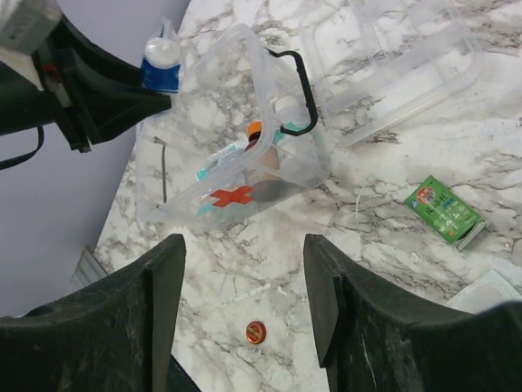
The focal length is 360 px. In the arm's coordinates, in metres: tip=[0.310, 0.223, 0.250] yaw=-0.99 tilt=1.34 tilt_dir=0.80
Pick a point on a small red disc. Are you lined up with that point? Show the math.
Small red disc: at (255, 328)
Going straight down, the gripper lands at: (425, 288)
Gap right in the picture ≈ -0.200 m
Gap up in the picture ≈ -0.029 m
Picture right, in the arm's axes = (cos(yaw), sin(yaw)) = (cos(-0.99), sin(-0.99)) = (0.549, -0.836)
Picture up, in the arm's axes = (-sin(yaw), cos(yaw)) = (0.836, 0.549)
Move = gap right × picture right + gap up × picture up = -0.200 × (0.549, -0.836) + (-0.029) × (0.836, 0.549) = (-0.134, 0.151) m
Goal = tip + move = (0.310, 0.223) + (-0.134, 0.151) = (0.176, 0.374) m
Length of the move = √((-0.134)² + 0.151²) = 0.202 m
Lined up (within 0.02 m)? 0.202 ≥ 0.02, so no
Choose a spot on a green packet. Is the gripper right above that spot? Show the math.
Green packet: at (443, 210)
Going straight down, the gripper lands at: (425, 288)
Gap right in the picture ≈ 0.033 m
Gap up in the picture ≈ 0.059 m
Picture right, in the arm's axes = (cos(yaw), sin(yaw)) = (cos(-0.99), sin(-0.99)) = (0.549, -0.836)
Picture up, in the arm's axes = (-sin(yaw), cos(yaw)) = (0.836, 0.549)
Move = gap right × picture right + gap up × picture up = 0.033 × (0.549, -0.836) + 0.059 × (0.836, 0.549) = (0.067, 0.005) m
Goal = tip + move = (0.310, 0.223) + (0.067, 0.005) = (0.377, 0.228) m
Length of the move = √(0.067² + 0.005²) = 0.067 m
Lined up (within 0.02 m)? 0.067 ≥ 0.02, so no
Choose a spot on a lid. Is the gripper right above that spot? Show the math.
Lid: at (390, 49)
Going straight down, the gripper lands at: (425, 288)
Gap right in the picture ≈ 0.011 m (measured in the arm's xy plane; from this camera angle, the point appears left of the landing spot)
Gap up in the picture ≈ 0.256 m
Picture right, in the arm's axes = (cos(yaw), sin(yaw)) = (cos(-0.99), sin(-0.99)) = (0.549, -0.836)
Picture up, in the arm's axes = (-sin(yaw), cos(yaw)) = (0.836, 0.549)
Move = gap right × picture right + gap up × picture up = 0.011 × (0.549, -0.836) + 0.256 × (0.836, 0.549) = (0.220, 0.131) m
Goal = tip + move = (0.310, 0.223) + (0.220, 0.131) = (0.530, 0.354) m
Length of the move = √(0.220² + 0.131²) = 0.256 m
Lined up (within 0.02 m)? 0.256 ≥ 0.02, so no
